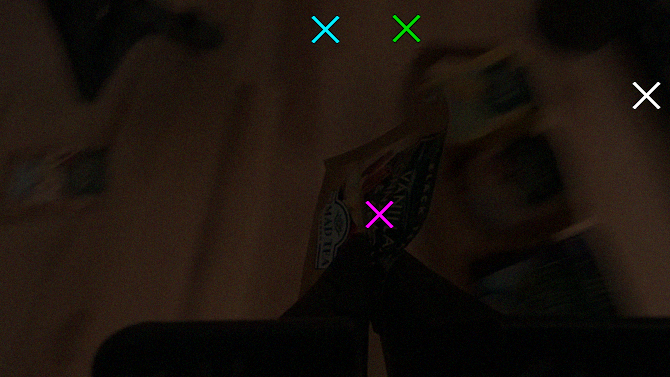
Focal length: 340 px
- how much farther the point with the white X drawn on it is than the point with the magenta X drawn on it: 23.0cm
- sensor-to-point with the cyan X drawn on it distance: 35.6cm
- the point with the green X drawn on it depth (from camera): 36.3cm
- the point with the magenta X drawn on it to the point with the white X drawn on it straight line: 38.2cm
